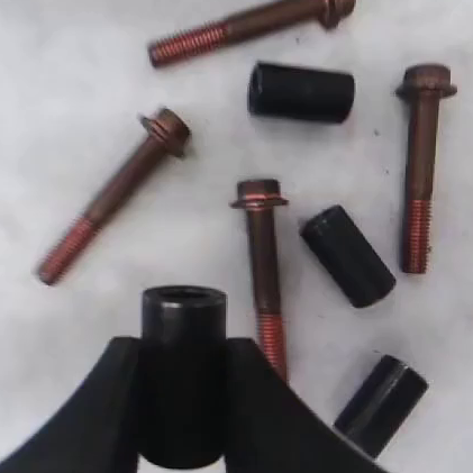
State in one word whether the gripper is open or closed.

Closed

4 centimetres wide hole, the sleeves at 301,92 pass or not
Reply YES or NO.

YES

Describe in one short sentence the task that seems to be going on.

A gripper is picking up black cylindrical sleeves from among scattered bolts.

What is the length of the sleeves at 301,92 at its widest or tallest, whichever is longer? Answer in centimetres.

3.6 centimetres

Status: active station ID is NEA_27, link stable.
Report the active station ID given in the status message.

NEA_27

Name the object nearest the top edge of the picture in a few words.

a reddish-brown flanged bolt

